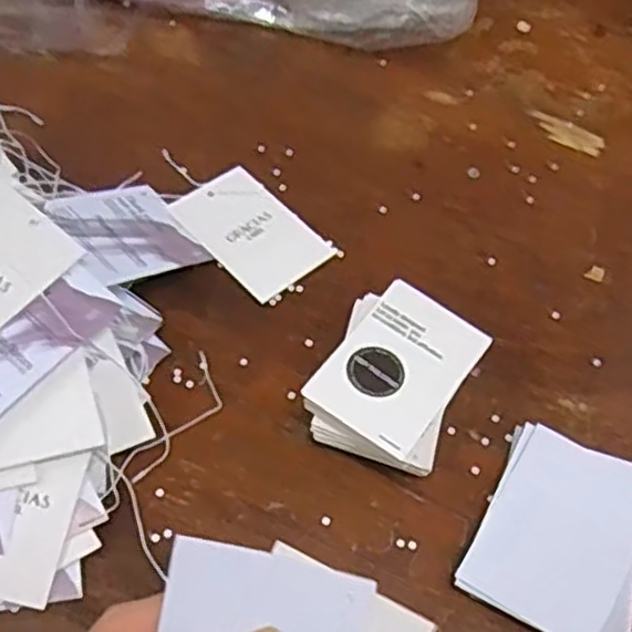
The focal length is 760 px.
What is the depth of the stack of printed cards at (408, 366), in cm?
40.7
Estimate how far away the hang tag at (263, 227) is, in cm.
46.6
